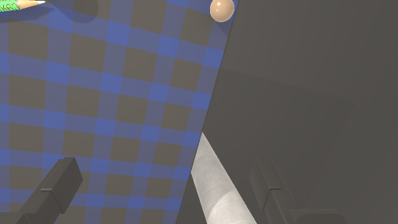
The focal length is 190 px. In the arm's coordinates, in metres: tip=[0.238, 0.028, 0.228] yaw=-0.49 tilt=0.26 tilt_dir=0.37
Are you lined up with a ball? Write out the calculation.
Ball: pixel (222, 8)
Where the gripper would land: (156, 96)
Error right in the image ≈ 0.070 m
Error up in the image ≈ 0.098 m
Image right, in the arm's axes = (cos(yaw), sin(yaw)) = (cos(-0.49), sin(-0.49)) = (0.882, -0.471)
Image up, in the arm's axes = (-sin(yaw), cos(yaw)) = (0.471, 0.882)
Move = error right · image right + error up · image up = 0.070 · (0.882, -0.471) + 0.098 · (0.471, 0.882) = (0.108, 0.053) m
New position = tip + move = (0.238, 0.028) + (0.108, 0.053) = (0.346, 0.081) m
Distance to move = √(0.108² + 0.053²) = 0.120 m
Lined up (within 0.02 m)? 0.120 ≥ 0.02, so no
